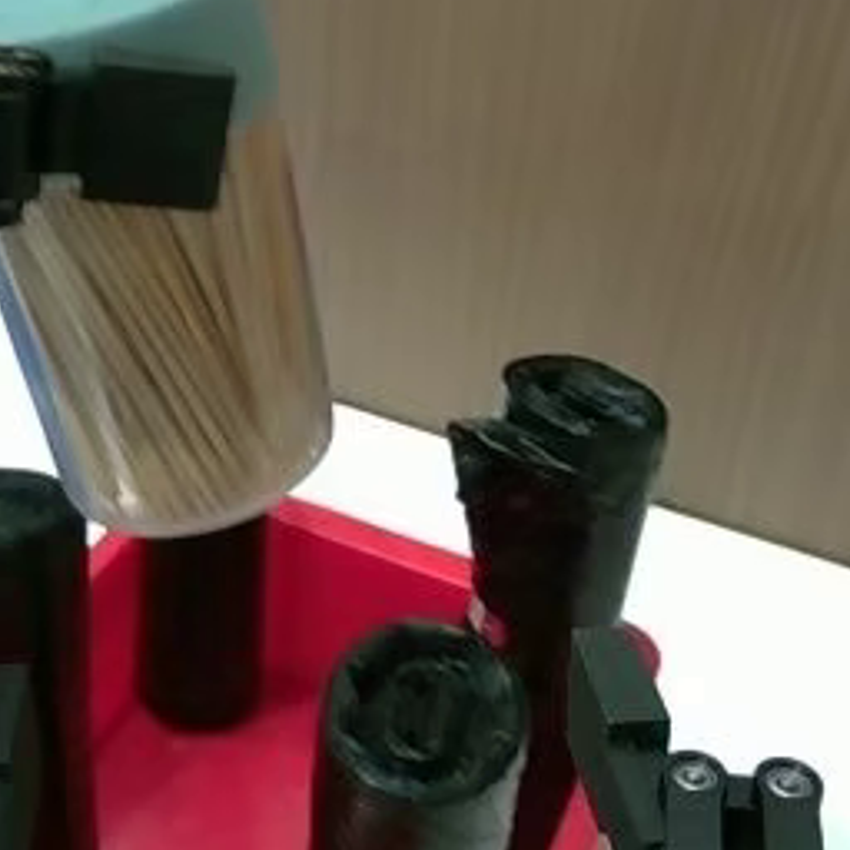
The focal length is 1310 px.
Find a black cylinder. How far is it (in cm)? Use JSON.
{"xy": [423, 725], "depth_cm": 25.4}
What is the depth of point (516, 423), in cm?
35.0
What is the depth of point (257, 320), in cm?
19.1
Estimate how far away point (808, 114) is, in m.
0.48
